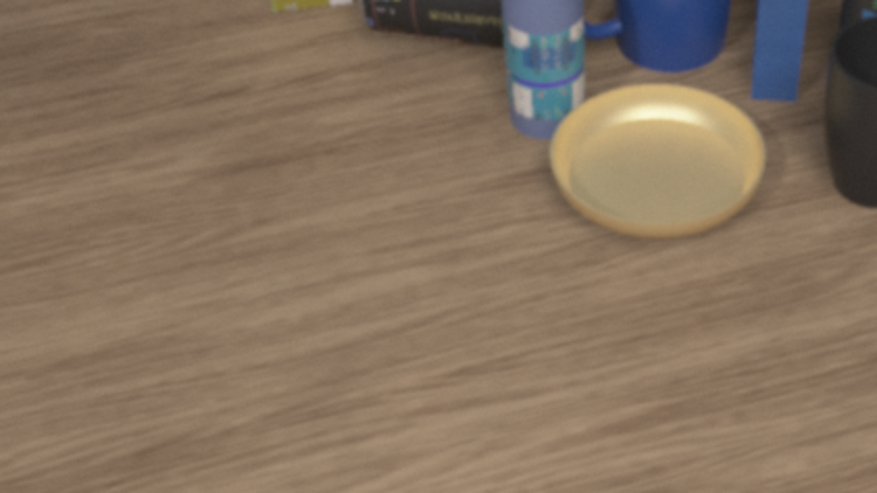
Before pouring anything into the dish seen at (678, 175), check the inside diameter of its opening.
11.5 centimetres
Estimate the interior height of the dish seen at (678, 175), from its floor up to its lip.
1.8 centimetres
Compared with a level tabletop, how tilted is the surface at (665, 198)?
0°
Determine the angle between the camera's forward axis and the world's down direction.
45°
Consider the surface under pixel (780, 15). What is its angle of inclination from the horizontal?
90°
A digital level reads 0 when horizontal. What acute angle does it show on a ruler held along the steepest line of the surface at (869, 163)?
83°
